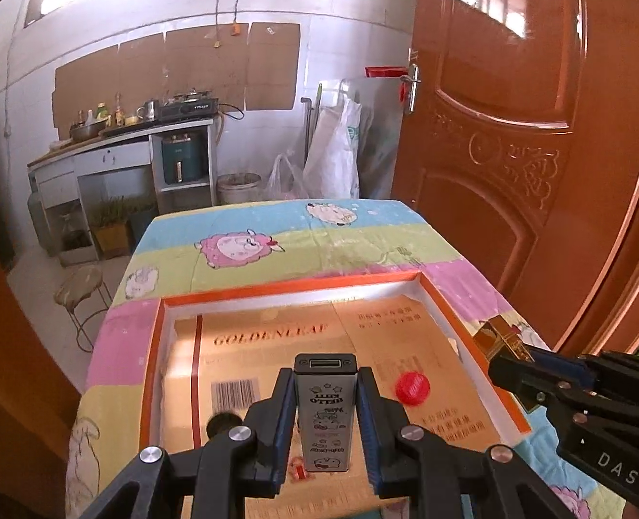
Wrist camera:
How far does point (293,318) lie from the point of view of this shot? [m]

The depth is 0.302 meters.

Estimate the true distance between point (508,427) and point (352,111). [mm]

approx 1402 millimeters

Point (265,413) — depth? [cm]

It's 8.4 centimeters away.

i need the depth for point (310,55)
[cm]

Maybe 167.9 centimeters.

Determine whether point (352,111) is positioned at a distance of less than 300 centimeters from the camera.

yes

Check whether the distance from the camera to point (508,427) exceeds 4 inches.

yes

